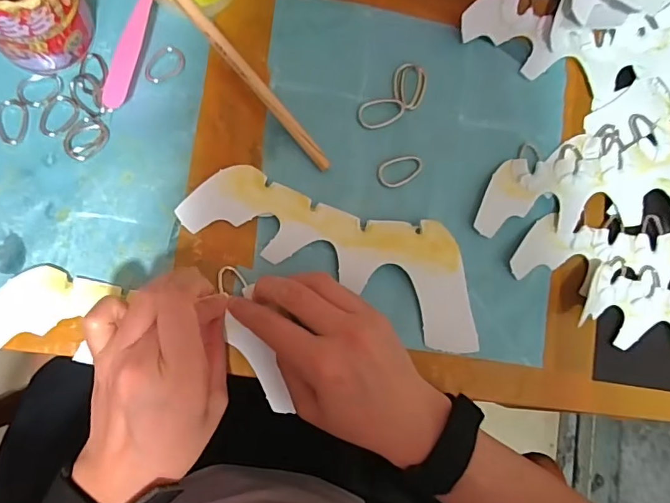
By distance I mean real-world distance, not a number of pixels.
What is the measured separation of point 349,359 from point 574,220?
22.2 cm

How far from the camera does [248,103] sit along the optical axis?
34.4cm

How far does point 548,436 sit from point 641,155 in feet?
3.33

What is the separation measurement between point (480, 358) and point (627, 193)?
17.6cm

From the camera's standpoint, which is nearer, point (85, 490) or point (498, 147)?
point (85, 490)

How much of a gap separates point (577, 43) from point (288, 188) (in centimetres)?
26.2

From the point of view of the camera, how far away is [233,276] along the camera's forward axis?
0.33 m

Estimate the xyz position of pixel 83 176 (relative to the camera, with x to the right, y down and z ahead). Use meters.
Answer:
(-0.166, -0.049, 0.306)

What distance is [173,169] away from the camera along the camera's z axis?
12.75 inches

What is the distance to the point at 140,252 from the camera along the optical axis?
0.31 metres

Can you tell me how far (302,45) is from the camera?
36.1 centimetres

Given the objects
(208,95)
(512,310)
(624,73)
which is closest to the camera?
(208,95)

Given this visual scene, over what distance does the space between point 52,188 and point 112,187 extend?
40 millimetres

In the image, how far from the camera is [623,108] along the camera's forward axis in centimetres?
41.4

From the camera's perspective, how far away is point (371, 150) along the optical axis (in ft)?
1.18

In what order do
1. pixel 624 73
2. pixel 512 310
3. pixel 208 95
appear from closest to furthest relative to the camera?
1. pixel 208 95
2. pixel 512 310
3. pixel 624 73

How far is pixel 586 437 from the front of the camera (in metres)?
1.15

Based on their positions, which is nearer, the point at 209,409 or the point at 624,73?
the point at 209,409

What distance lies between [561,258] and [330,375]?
0.22 m

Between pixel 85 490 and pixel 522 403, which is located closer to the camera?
pixel 85 490

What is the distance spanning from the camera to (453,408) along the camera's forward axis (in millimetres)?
311

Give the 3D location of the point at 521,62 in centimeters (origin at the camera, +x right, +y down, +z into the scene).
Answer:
(14.2, -14.4, 39.7)

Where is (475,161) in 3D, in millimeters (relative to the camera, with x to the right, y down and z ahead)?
(104, -66, 378)
